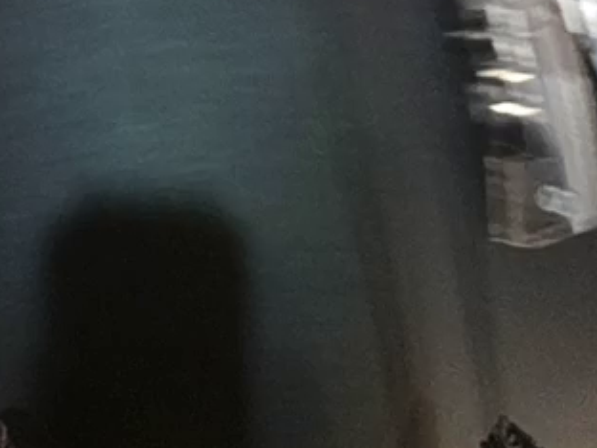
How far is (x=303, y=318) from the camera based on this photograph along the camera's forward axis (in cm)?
12.3

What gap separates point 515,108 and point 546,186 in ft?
0.06

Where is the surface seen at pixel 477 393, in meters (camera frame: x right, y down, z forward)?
(0.038, 0.036, 0.133)

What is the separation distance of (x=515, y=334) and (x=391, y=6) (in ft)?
0.24

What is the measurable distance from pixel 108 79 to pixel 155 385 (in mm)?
57

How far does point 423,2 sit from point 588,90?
0.146 ft

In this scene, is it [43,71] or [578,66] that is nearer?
[43,71]

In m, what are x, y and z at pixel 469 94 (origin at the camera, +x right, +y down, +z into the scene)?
(0.035, -0.026, 0.129)

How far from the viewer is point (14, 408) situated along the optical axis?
0.365ft

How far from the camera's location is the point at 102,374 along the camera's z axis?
115mm

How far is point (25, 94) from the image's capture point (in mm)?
110

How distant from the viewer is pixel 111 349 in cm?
11.5

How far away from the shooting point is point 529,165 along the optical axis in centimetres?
13.3

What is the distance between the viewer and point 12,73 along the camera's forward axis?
0.11 metres

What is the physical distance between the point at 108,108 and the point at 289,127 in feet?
0.11

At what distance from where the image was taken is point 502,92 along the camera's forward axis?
0.430 feet

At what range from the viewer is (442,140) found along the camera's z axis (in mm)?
128

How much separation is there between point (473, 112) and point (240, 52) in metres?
0.05

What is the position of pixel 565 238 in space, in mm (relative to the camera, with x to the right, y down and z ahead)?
(59, 4, 136)
